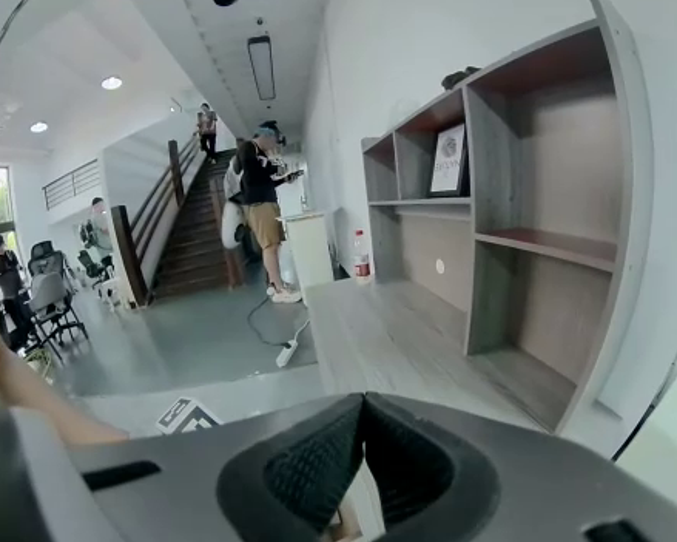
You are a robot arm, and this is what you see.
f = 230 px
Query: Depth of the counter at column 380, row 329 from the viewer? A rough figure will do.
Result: Roughly 24 inches.
